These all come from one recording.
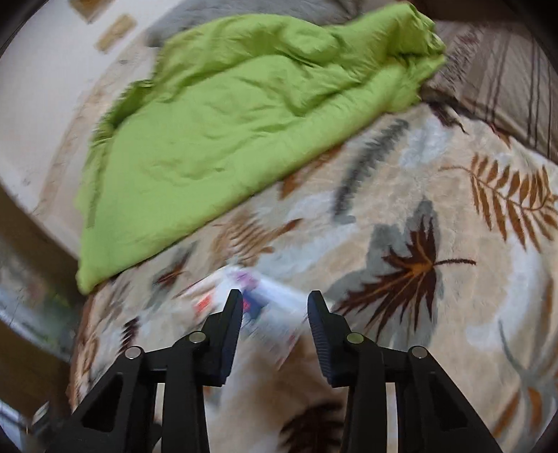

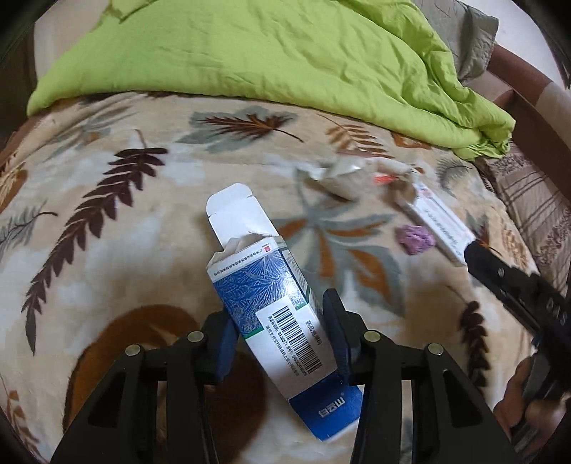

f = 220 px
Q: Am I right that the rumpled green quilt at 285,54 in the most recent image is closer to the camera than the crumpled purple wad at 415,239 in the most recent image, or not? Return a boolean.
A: false
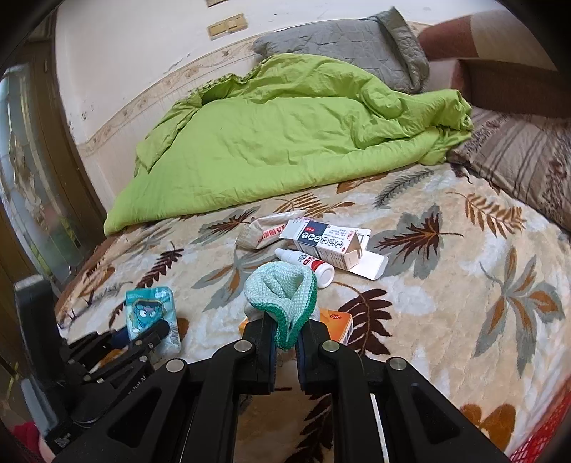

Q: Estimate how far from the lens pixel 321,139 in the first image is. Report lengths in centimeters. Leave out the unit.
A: 33.3
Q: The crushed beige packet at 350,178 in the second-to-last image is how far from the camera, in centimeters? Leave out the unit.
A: 17.7
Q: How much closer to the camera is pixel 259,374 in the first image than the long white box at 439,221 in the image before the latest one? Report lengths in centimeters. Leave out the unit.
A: 2.8
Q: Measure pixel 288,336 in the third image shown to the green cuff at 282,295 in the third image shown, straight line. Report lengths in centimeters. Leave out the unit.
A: 2.3
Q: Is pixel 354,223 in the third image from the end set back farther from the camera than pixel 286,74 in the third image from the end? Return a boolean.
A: false
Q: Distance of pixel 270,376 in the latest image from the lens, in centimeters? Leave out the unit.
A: 7.1
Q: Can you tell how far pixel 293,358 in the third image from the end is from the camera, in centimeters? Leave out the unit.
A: 16.9
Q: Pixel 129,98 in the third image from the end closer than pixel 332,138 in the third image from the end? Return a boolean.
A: false
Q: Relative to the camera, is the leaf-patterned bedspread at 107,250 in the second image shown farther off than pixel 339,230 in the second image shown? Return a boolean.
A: false
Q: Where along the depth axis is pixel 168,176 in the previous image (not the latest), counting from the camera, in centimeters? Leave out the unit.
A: 17.8
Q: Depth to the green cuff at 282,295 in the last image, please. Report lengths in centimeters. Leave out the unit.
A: 11.0
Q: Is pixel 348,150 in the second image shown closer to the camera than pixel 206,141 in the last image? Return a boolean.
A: true
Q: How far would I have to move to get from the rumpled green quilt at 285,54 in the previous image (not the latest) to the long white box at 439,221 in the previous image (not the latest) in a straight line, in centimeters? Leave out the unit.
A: 36.1
